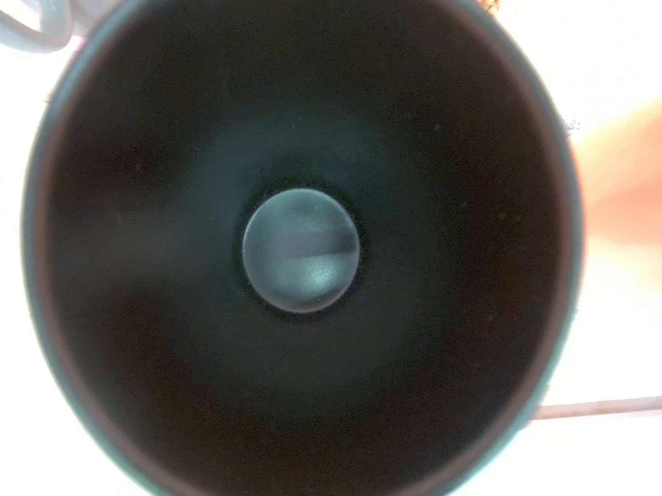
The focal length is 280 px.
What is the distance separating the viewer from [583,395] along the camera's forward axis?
0.561ft

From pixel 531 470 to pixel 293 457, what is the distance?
16.8 cm

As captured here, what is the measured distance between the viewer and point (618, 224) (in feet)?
0.544

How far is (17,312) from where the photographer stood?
141mm

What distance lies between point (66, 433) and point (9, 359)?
2.00 inches

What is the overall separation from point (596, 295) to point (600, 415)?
6.1 centimetres

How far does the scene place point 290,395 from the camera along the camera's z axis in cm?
7.9

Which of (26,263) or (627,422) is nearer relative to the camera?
(26,263)

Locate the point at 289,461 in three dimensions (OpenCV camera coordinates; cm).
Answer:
(-1.0, 4.5, 6.3)

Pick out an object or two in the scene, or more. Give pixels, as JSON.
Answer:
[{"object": "black cup", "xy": [300, 249]}]

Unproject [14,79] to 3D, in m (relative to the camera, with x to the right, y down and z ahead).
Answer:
(-0.180, -0.090, 0.140)

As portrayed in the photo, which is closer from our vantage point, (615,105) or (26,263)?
(26,263)

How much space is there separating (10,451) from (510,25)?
361 mm

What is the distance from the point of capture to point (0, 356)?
14.0cm

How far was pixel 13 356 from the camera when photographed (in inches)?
5.55

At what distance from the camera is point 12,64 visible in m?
0.139

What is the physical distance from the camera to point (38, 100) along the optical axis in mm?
141

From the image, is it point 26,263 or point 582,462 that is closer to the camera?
point 26,263
